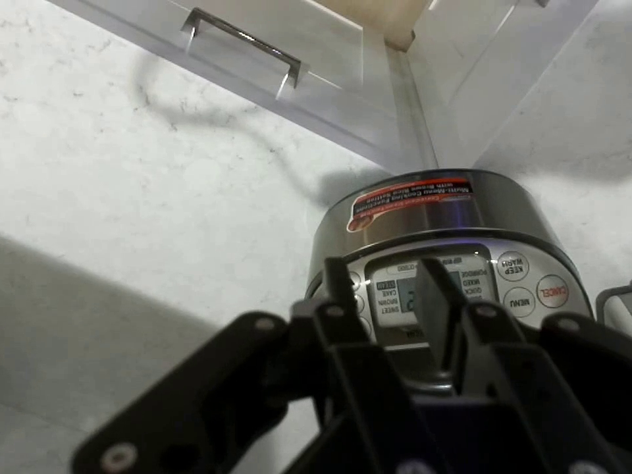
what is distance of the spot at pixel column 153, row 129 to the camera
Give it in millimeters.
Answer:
457 millimeters from the camera.
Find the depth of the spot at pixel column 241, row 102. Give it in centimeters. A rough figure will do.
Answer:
44 centimeters from the camera.
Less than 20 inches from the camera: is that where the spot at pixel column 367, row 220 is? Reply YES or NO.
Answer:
YES.
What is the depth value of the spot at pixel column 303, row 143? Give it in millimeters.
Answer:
Somewhere near 453 millimeters.
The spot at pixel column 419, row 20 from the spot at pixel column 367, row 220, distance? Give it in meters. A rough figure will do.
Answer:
Estimated: 0.94 meters.
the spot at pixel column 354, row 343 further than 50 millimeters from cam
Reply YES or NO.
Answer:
YES.
